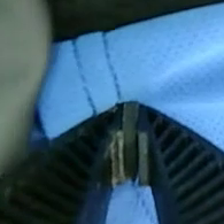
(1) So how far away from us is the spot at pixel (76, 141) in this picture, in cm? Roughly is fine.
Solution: I'd say 12 cm.
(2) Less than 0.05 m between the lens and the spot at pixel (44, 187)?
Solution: no
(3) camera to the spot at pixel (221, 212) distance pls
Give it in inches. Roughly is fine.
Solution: 4 in, roughly.
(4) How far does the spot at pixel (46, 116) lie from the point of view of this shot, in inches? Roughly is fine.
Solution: It's 5 in away.
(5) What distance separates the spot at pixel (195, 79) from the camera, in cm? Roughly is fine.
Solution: Roughly 13 cm.
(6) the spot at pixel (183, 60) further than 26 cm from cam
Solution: no
